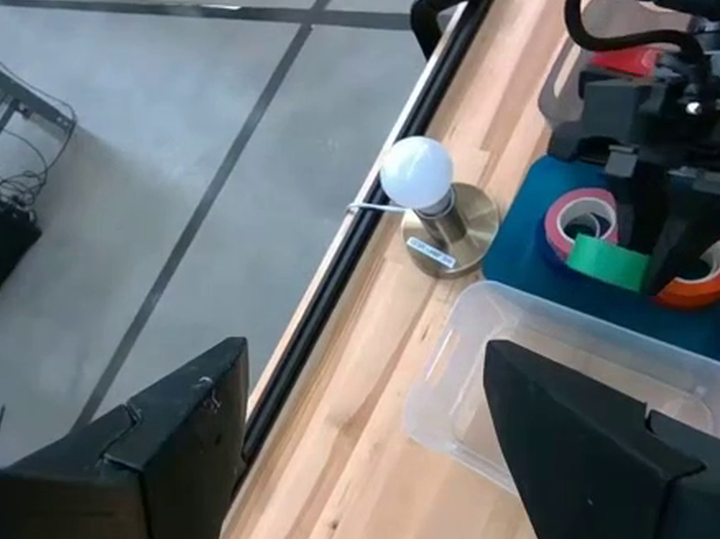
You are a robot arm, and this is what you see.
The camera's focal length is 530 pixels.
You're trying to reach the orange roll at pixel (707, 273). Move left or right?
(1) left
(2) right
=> (2)
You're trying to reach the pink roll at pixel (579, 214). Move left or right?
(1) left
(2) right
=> (2)
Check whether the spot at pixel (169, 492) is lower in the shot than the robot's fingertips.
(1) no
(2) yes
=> (2)
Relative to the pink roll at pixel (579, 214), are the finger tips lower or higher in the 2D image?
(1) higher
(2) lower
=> (2)
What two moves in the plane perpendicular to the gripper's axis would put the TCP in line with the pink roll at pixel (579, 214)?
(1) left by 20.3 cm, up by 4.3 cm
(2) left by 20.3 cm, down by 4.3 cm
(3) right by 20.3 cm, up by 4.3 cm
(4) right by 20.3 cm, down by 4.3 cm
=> (4)
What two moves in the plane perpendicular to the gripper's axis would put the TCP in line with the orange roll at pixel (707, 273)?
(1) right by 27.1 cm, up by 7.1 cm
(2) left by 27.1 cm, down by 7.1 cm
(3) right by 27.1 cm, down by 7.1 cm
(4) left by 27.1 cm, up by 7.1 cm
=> (3)
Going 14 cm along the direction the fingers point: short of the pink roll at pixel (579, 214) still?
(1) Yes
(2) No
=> (1)
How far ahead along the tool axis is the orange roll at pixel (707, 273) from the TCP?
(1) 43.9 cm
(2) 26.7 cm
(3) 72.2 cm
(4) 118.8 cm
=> (2)
